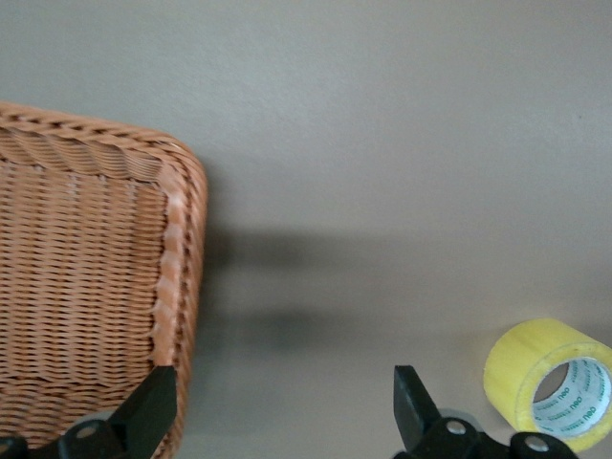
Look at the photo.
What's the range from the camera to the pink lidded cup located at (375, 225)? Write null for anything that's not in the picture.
null
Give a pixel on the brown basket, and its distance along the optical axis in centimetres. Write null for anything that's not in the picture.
(85, 286), 29.0 cm
